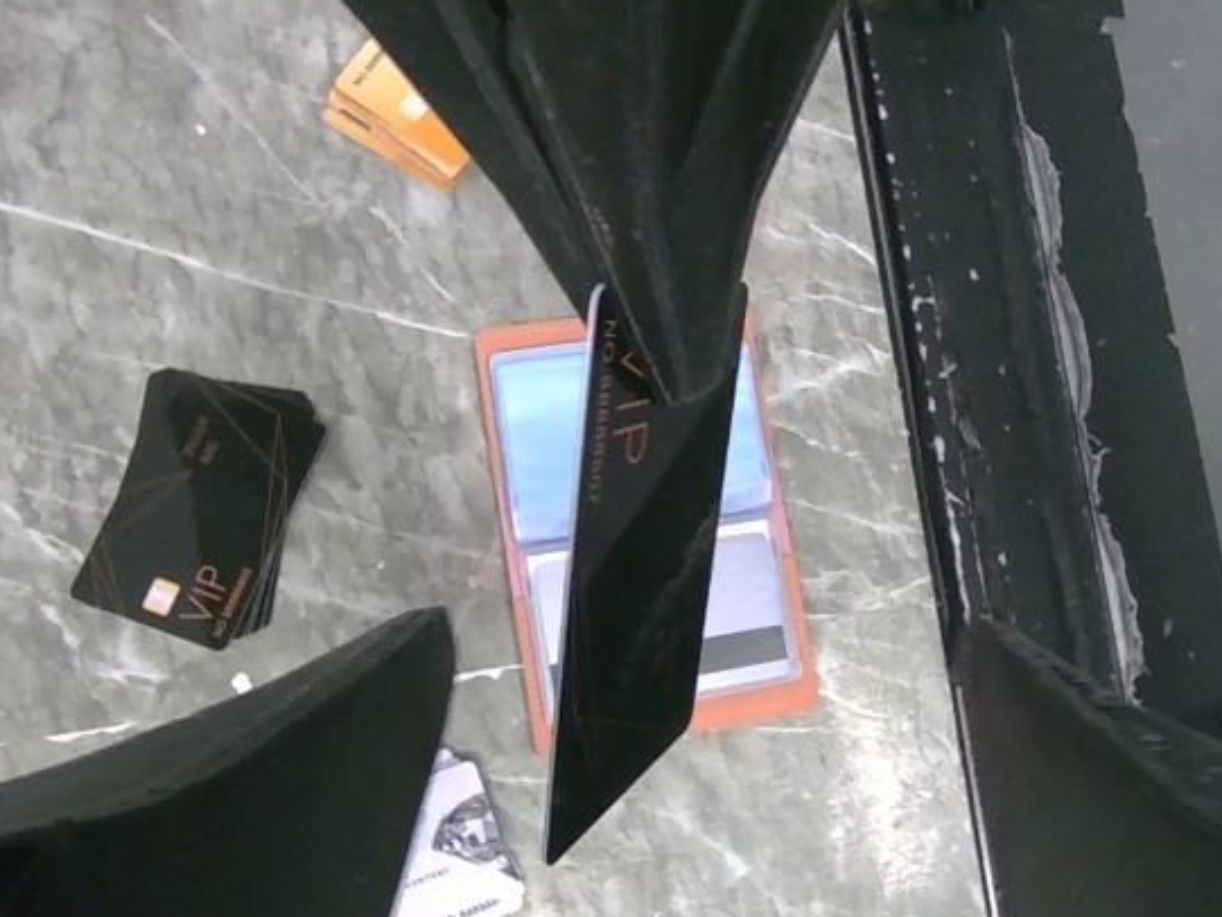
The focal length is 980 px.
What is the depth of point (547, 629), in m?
0.347
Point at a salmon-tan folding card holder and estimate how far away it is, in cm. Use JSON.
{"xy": [755, 662], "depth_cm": 36.0}
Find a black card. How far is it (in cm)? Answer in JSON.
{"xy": [184, 561], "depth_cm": 33.1}
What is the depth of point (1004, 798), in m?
0.126
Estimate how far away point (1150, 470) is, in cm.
40.5
